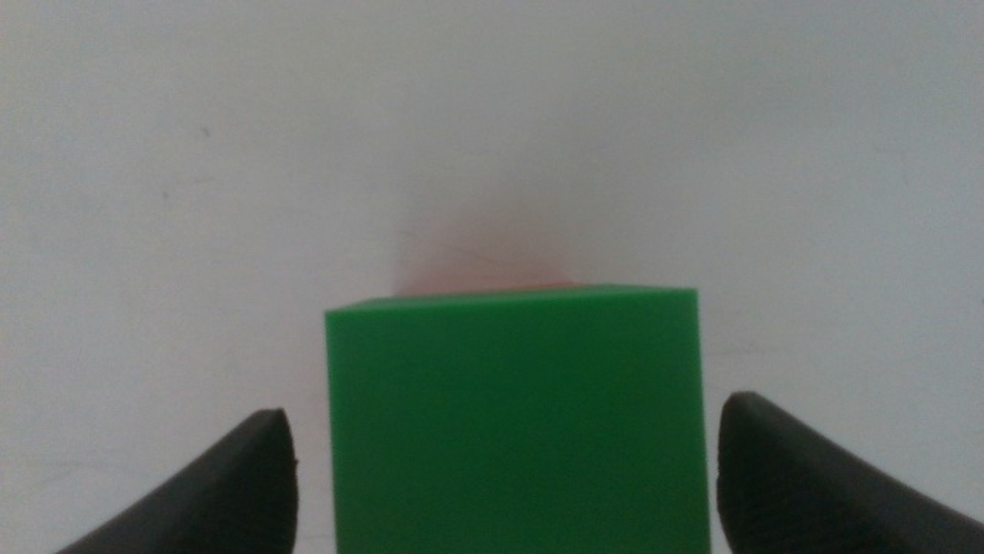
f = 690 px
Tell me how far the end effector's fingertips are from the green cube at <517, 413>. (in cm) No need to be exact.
2 cm

